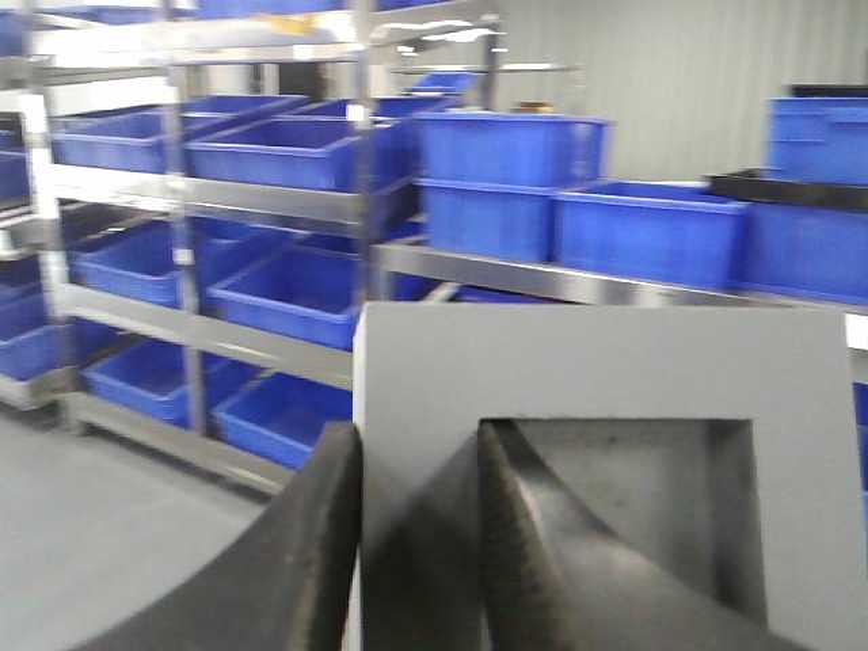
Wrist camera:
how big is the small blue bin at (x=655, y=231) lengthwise Probably 36 centimetres.
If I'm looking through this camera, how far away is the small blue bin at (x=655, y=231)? I'd say 132 centimetres.
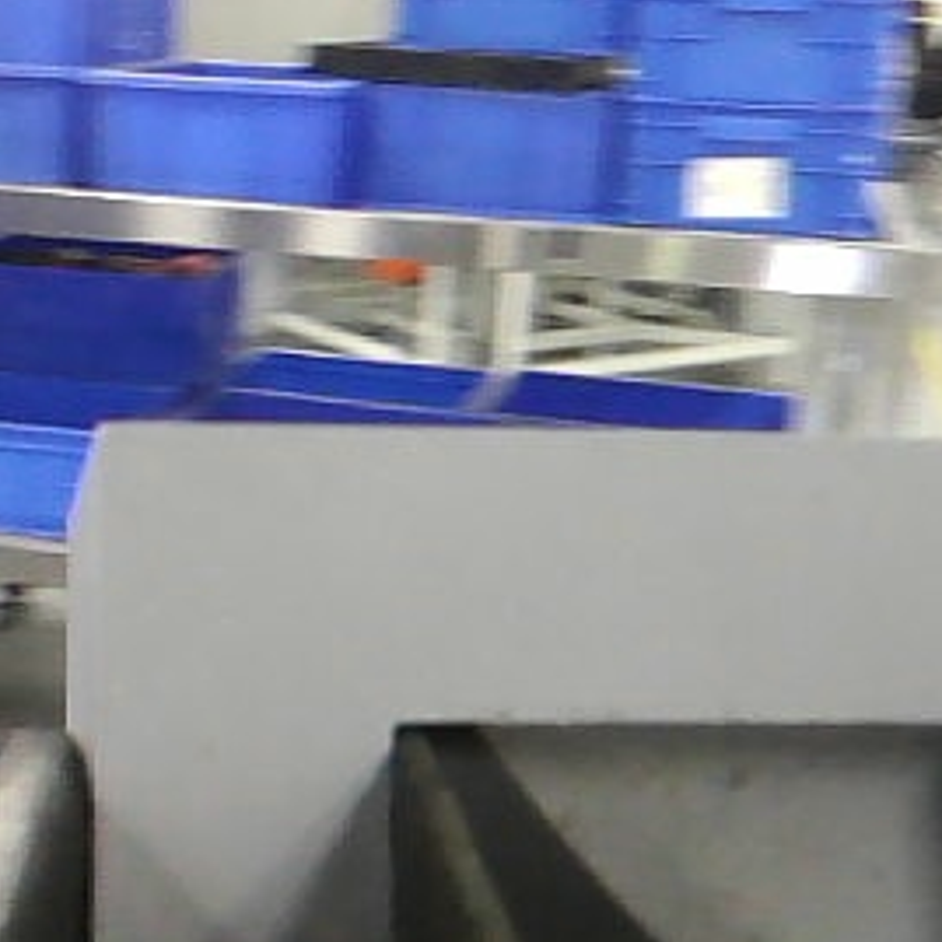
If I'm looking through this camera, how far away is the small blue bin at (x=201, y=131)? I'd say 225 centimetres.
